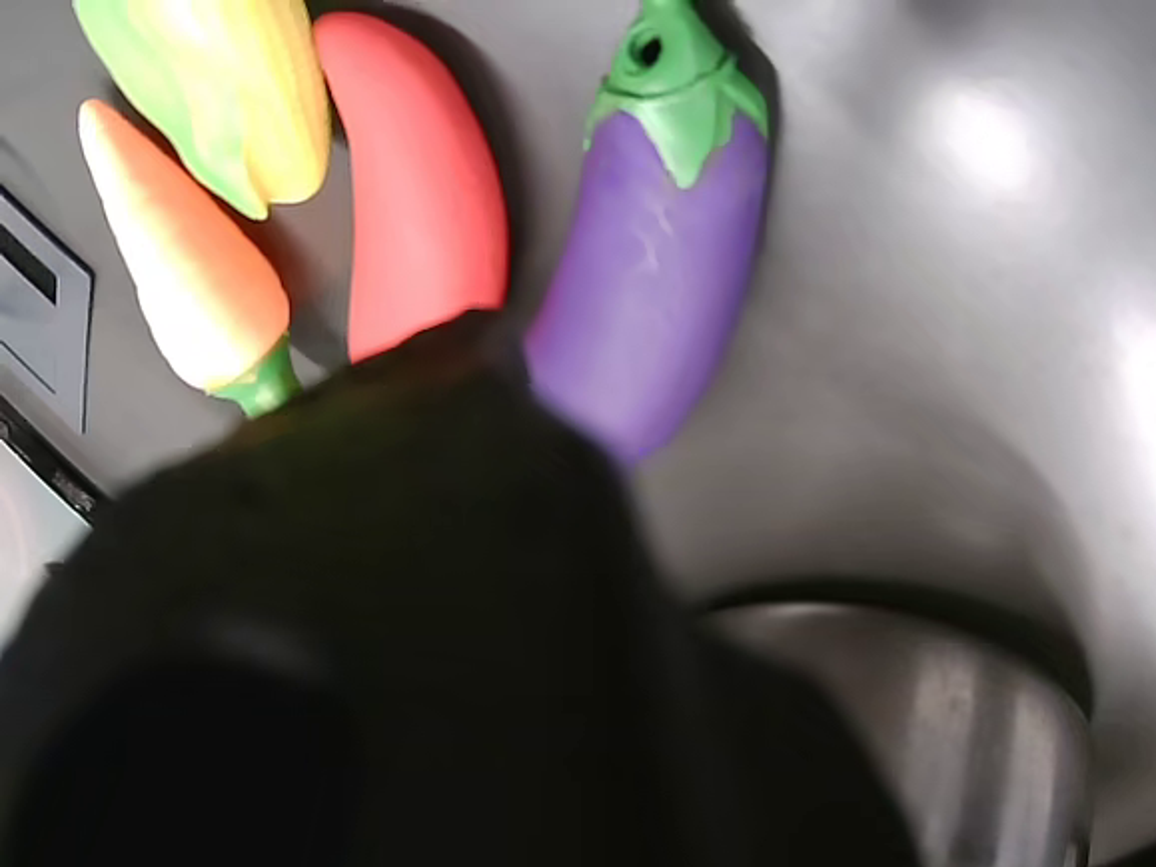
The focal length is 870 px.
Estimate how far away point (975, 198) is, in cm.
16.5
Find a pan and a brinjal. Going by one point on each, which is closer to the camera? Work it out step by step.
Pan: at (967, 748), depth ≈ 22.0 cm
Brinjal: at (651, 278), depth ≈ 17.4 cm
Compare the depths: 17.4 < 22.0
Answer: brinjal
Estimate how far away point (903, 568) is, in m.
0.257
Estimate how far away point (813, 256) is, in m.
0.192
